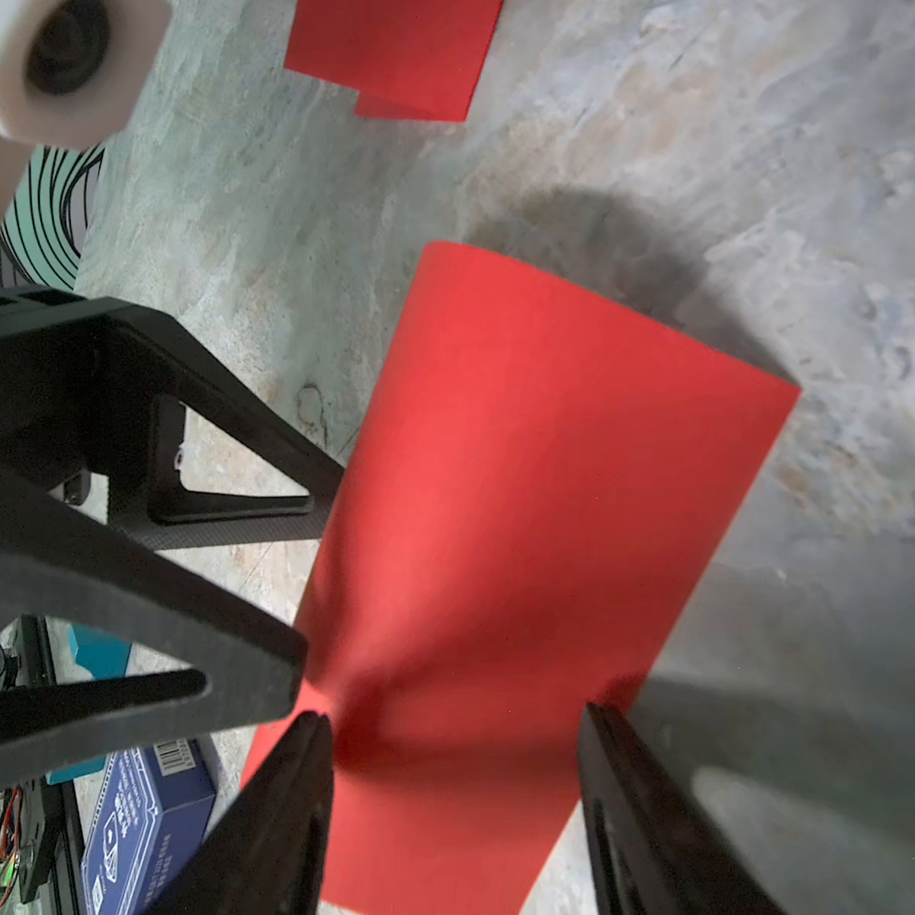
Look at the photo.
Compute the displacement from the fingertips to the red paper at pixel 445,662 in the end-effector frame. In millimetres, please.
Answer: Left by 1 millimeter / up by 14 millimeters / forward by 5 millimeters.
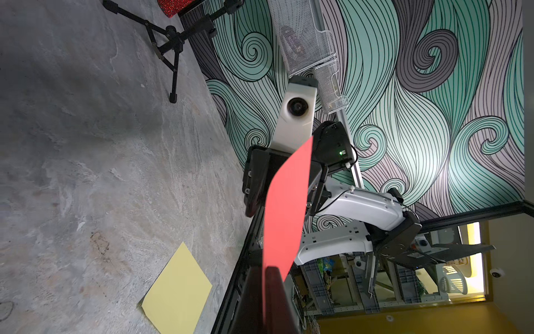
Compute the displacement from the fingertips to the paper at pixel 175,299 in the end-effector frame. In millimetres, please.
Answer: Left by 149 millimeters / down by 237 millimeters / forward by 127 millimeters.
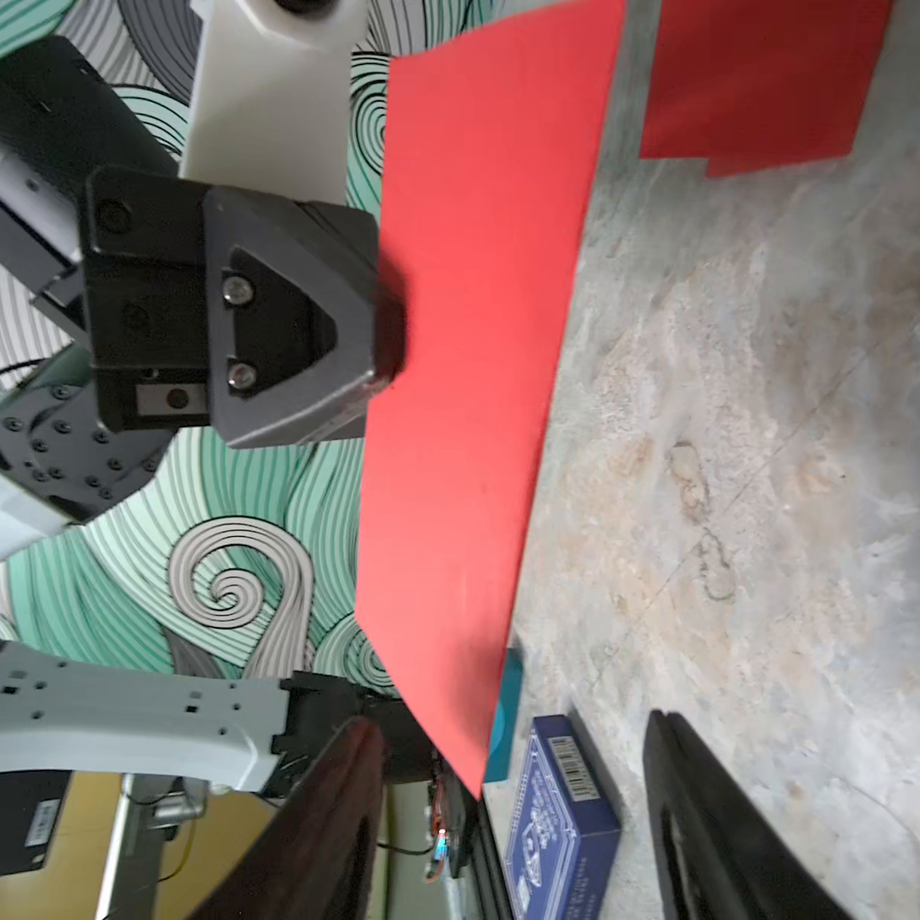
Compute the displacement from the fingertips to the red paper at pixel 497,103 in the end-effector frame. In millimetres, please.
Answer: Left by 2 millimeters / up by 97 millimeters / forward by 30 millimeters.
